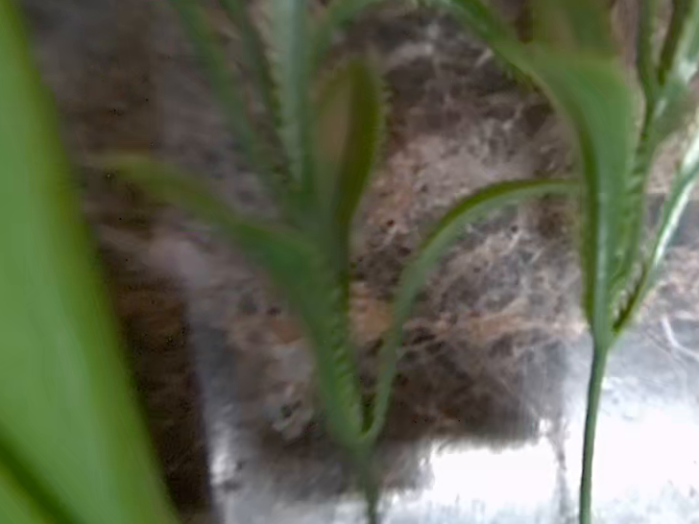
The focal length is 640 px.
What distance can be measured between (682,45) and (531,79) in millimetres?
25

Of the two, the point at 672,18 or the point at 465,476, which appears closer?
the point at 672,18

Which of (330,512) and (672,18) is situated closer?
(672,18)

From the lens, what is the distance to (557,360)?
107 mm

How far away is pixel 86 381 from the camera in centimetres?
9.1

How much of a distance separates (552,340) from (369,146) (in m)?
0.043

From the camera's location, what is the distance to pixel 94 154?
0.101 metres

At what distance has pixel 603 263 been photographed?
3.79 inches

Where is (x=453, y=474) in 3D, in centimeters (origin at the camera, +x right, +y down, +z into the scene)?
(1.9, 3.5, 11.3)

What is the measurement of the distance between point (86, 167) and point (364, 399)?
50 mm

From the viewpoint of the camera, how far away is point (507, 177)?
99mm

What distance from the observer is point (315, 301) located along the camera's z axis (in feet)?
0.337

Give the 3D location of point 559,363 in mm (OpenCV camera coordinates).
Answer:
(36, 17, 107)

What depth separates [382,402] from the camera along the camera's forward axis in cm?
11.0

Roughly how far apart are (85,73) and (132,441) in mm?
46

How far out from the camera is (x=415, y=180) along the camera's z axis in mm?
100
